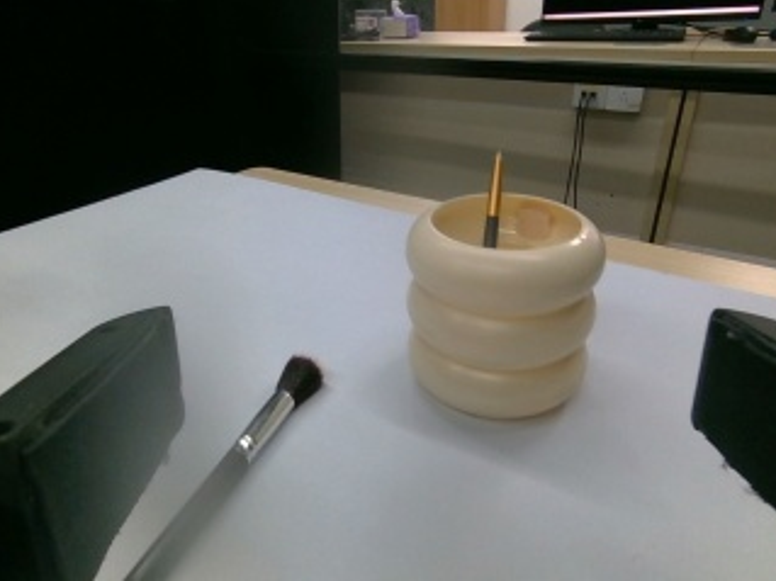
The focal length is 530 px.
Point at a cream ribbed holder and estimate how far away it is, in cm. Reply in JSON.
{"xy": [502, 307], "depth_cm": 24.7}
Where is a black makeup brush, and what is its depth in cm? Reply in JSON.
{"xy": [300, 380], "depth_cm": 30.1}
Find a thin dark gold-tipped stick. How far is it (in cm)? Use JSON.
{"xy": [495, 215], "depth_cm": 29.6}
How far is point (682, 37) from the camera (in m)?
1.415
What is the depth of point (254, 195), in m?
0.620
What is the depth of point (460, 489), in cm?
24.7
